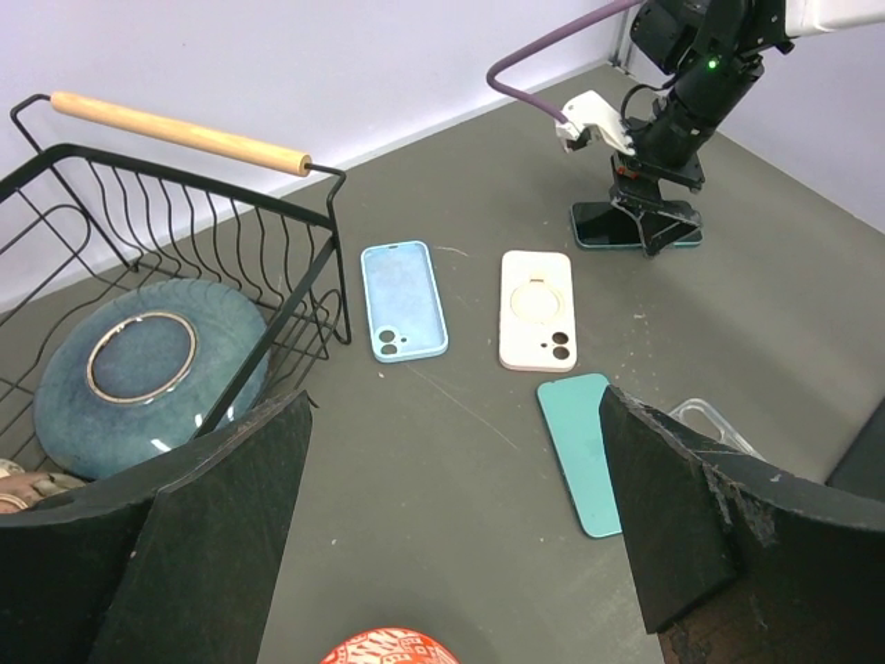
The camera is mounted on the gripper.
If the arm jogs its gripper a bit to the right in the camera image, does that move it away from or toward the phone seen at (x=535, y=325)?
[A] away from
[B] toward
[B]
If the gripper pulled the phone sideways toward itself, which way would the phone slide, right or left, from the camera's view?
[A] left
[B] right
[A]
